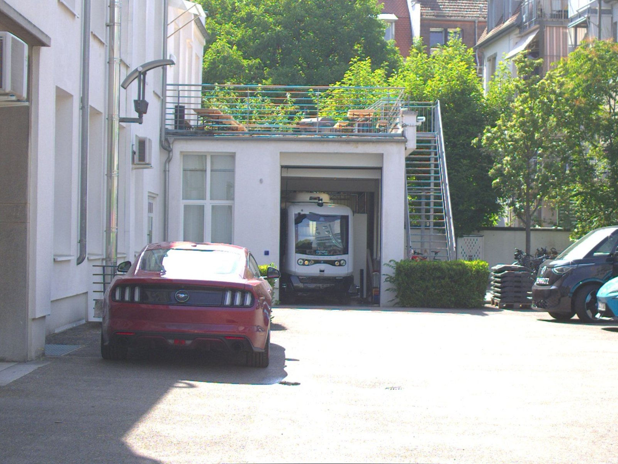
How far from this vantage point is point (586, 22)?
55248mm

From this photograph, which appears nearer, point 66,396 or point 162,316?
point 66,396

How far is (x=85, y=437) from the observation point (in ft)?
31.0

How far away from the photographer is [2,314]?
1433 centimetres

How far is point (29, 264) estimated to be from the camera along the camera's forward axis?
566 inches

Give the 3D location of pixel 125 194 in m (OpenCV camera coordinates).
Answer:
(-3.14, -0.64, 22.62)

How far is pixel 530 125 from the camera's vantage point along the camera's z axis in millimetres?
37494

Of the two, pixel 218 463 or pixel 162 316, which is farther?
pixel 162 316

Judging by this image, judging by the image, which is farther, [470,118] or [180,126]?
[470,118]

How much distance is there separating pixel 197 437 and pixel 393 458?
5.28 feet

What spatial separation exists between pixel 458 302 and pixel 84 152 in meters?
11.9

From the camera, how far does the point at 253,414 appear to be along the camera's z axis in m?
11.2

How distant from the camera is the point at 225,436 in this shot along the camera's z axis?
32.4 ft

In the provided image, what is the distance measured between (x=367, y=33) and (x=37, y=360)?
4917 centimetres

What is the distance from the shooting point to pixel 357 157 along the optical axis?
31875 mm

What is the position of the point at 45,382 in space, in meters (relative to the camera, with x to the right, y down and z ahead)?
(-2.50, 1.43, 12.61)

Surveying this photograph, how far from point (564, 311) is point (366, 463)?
1748 cm

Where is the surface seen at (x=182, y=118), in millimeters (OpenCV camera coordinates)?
(-3291, -2937, 34422)

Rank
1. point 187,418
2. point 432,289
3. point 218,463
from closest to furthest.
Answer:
point 218,463 < point 187,418 < point 432,289

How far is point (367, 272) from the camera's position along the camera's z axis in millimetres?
35839

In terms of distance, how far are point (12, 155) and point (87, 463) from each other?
6.55m

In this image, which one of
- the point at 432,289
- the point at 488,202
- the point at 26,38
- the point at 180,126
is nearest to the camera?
the point at 26,38

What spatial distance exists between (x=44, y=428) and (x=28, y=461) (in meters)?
1.39
